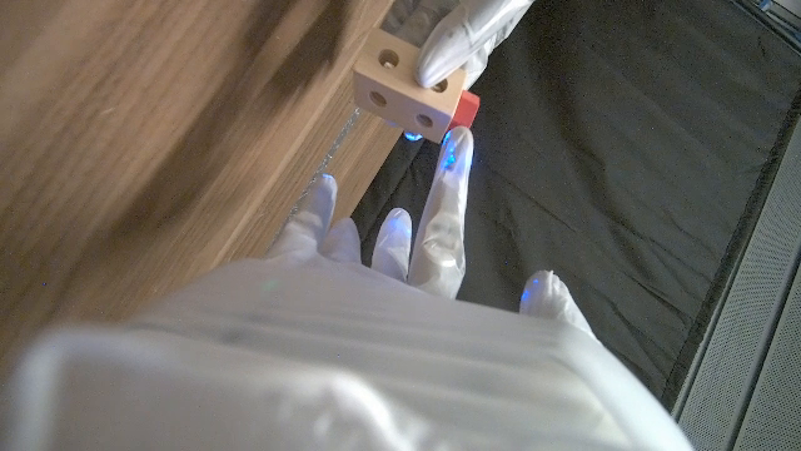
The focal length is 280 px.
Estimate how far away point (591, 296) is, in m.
0.633
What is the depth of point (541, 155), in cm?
66.8
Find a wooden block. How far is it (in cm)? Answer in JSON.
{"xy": [418, 107], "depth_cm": 16.0}
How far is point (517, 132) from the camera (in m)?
0.671
